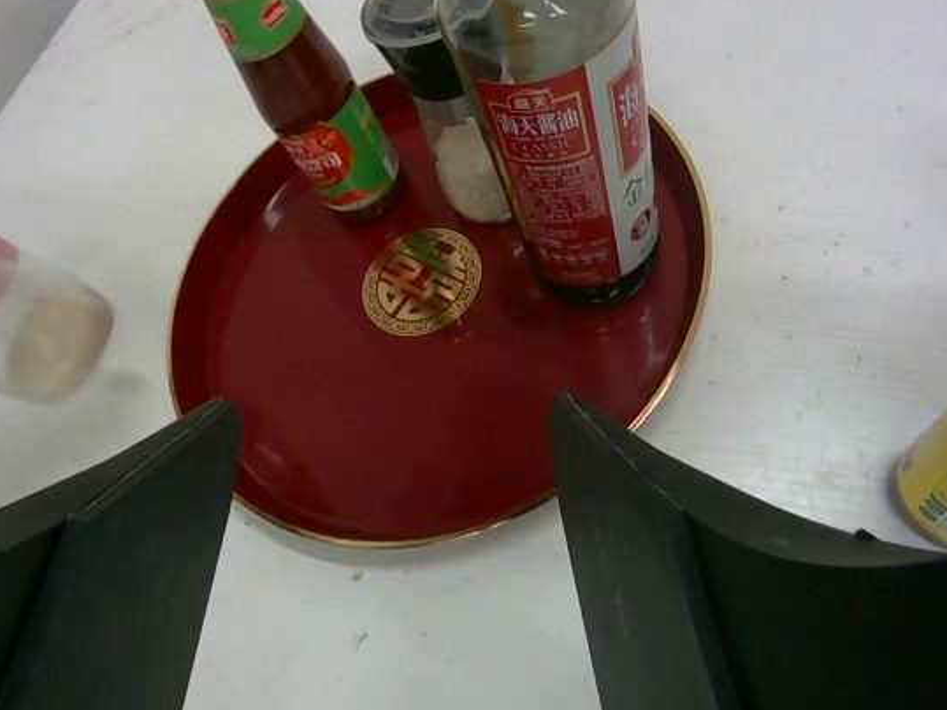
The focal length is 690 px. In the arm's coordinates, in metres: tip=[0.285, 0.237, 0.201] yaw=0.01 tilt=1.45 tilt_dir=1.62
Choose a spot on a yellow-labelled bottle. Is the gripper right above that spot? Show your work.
Yellow-labelled bottle: at (937, 466)
Going straight down, the gripper lands at: (555, 584)
Gap right in the picture ≈ 0.135 m
Gap up in the picture ≈ 0.013 m
Picture right, in the arm's axes = (cos(yaw), sin(yaw)) = (cos(0.01), sin(0.01)) = (1.000, 0.010)
Picture up, in the arm's axes = (-sin(yaw), cos(yaw)) = (-0.010, 1.000)
Move = gap right * picture right + gap up * picture up = 0.135 * (1.000, 0.010) + 0.013 * (-0.010, 1.000) = (0.135, 0.014) m
Goal = tip + move = (0.285, 0.237) + (0.135, 0.014) = (0.420, 0.251) m
Length of the move = sqrt(0.135^2 + 0.014^2) = 0.136 m
Lined up (within 0.02 m)? 0.136 >= 0.02, so no
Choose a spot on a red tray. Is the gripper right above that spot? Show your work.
Red tray: at (396, 431)
Going straight down, the gripper lands at: (555, 584)
Gap right in the picture ≈ -0.069 m
Gap up in the picture ≈ 0.079 m
Picture right, in the arm's axes = (cos(yaw), sin(yaw)) = (cos(0.01), sin(0.01)) = (1.000, 0.010)
Picture up, in the arm's axes = (-sin(yaw), cos(yaw)) = (-0.010, 1.000)
Move = gap right * picture right + gap up * picture up = -0.069 * (1.000, 0.010) + 0.079 * (-0.010, 1.000) = (-0.070, 0.078) m
Goal = tip + move = (0.285, 0.237) + (-0.070, 0.078) = (0.215, 0.315) m
Length of the move = sqrt((-0.070)^2 + 0.078^2) = 0.105 m
Lined up (within 0.02 m)? 0.105 >= 0.02, so no
